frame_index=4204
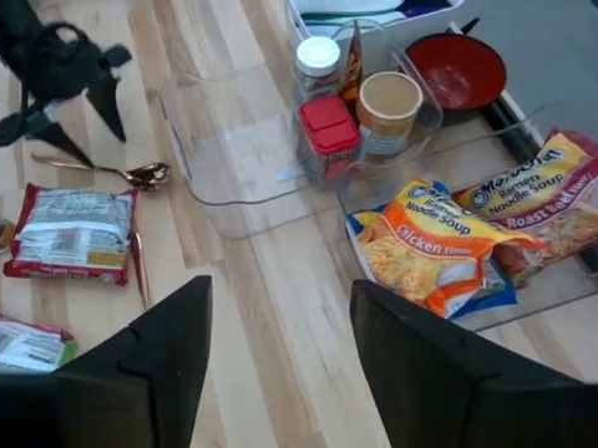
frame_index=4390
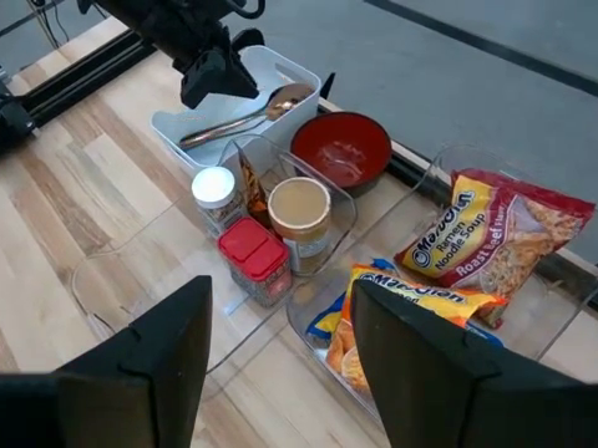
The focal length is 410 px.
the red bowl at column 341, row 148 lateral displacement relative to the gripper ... 0.108 m right
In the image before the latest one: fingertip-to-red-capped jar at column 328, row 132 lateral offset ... 0.072 m right
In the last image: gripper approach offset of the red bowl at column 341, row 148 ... 0.409 m
